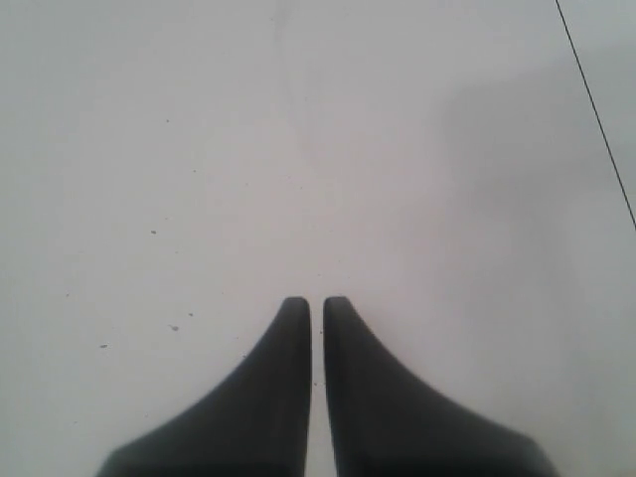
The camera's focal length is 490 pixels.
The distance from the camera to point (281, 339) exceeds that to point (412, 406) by 2 cm.
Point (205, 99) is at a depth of 27 cm.
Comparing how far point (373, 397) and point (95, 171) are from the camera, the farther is point (95, 171).
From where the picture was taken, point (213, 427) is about 6 cm away.
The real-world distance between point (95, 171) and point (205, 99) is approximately 7 cm.
